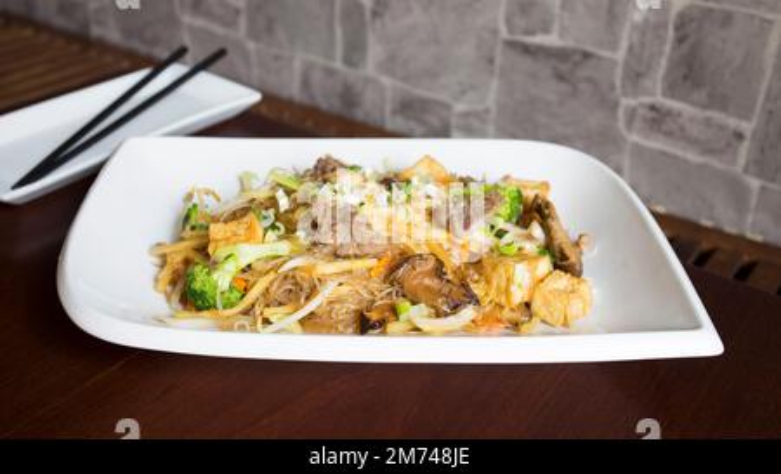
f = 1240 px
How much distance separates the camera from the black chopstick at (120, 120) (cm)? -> Maybe 77.1 centimetres.
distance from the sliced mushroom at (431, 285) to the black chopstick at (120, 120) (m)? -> Roughly 0.268 metres in a straight line.
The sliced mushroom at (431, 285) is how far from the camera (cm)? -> 60.5 centimetres, roughly.
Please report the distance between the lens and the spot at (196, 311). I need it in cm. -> The depth is 61.2 centimetres.
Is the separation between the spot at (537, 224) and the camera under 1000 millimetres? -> yes
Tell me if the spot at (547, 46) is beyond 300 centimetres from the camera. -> no
